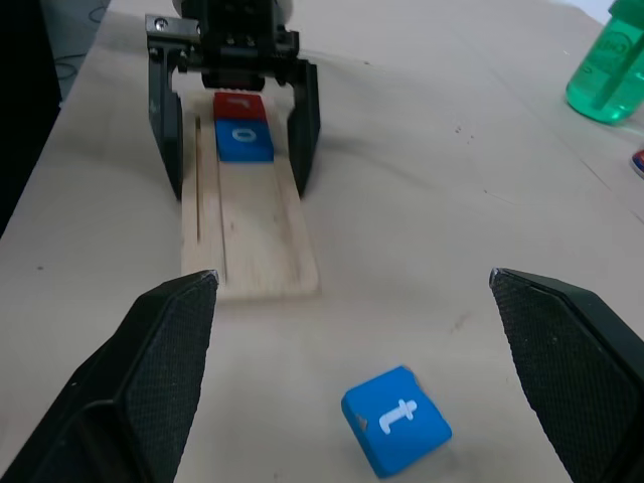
- What's nearer the camera in this picture, pixel (115, 77) or pixel (554, 322)? Answer in a sentence.
- In the depth comparison of pixel (115, 77) and pixel (554, 322), the closer one is pixel (554, 322).
- Measure how far pixel (569, 380) and pixel (205, 105) are from each other. Tell me briefly.
- The estimated distance from pixel (205, 105) to pixel (569, 380) is 24.9 cm.
- In this picture, how far from the camera is pixel (205, 105)? Tell me briefly.
- Judging by eye, pixel (205, 105) is 25.8 cm from the camera.
